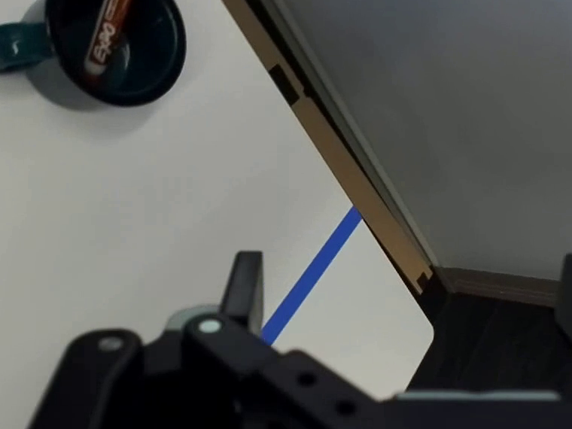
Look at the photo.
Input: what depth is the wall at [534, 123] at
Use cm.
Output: 125.3
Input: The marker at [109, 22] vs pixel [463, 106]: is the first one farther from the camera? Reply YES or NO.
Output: NO
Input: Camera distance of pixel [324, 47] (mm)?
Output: 1469
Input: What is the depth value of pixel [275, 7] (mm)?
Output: 1480
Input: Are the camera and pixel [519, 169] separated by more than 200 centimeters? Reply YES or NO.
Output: NO
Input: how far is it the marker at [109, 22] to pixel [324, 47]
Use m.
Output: 1.138
